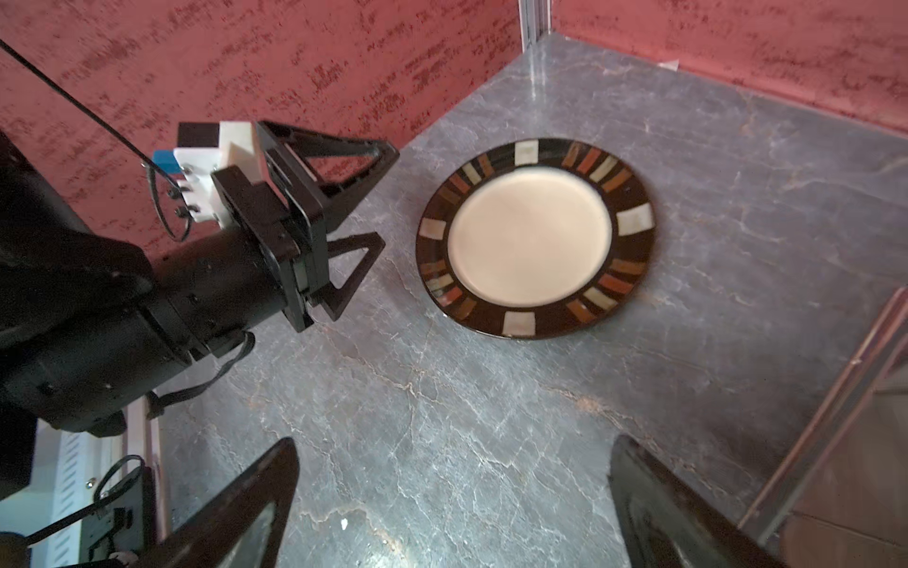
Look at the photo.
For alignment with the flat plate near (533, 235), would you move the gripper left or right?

Measured against the claw, the flat plate near (533, 235) lies right.

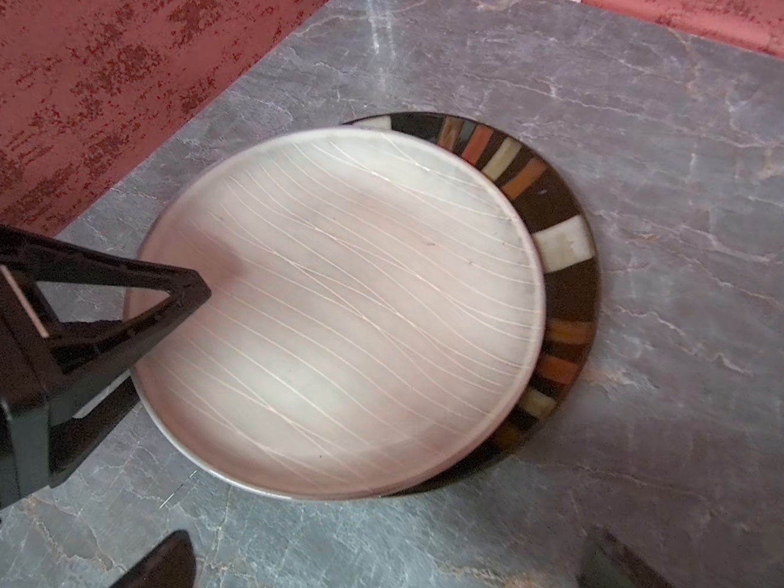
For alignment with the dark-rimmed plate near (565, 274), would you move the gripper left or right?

Measured against the claw, the dark-rimmed plate near (565, 274) lies right.

